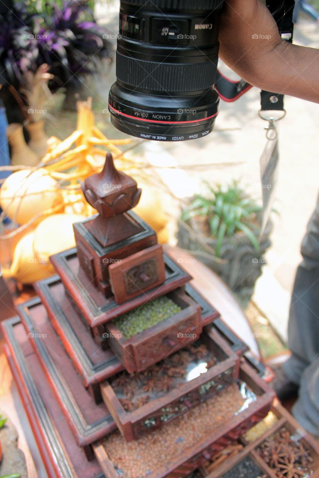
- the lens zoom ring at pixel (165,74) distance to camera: 424 millimetres
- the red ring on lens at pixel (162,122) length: 88 millimetres
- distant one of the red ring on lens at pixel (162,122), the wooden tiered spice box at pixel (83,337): the wooden tiered spice box
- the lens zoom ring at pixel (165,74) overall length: 79 millimetres
